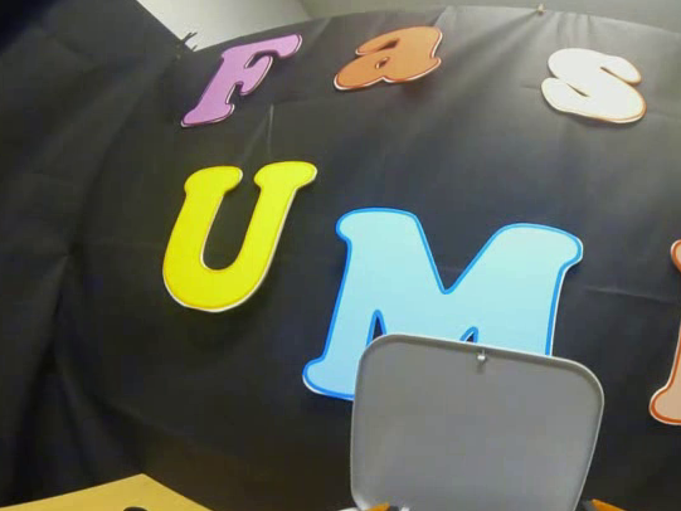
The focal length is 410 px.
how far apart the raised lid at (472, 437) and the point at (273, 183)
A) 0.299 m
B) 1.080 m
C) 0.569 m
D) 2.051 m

C) 0.569 m

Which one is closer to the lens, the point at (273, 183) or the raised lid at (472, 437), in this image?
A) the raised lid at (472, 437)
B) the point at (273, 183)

A) the raised lid at (472, 437)

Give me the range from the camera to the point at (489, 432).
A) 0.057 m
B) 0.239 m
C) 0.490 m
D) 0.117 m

B) 0.239 m

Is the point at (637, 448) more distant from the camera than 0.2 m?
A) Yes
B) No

A) Yes

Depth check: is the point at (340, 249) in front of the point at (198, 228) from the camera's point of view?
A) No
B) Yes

B) Yes

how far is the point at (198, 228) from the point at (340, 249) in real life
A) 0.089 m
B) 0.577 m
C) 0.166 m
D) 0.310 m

D) 0.310 m

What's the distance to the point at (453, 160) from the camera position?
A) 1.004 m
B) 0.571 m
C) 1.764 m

B) 0.571 m

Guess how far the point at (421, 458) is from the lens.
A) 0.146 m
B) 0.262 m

B) 0.262 m

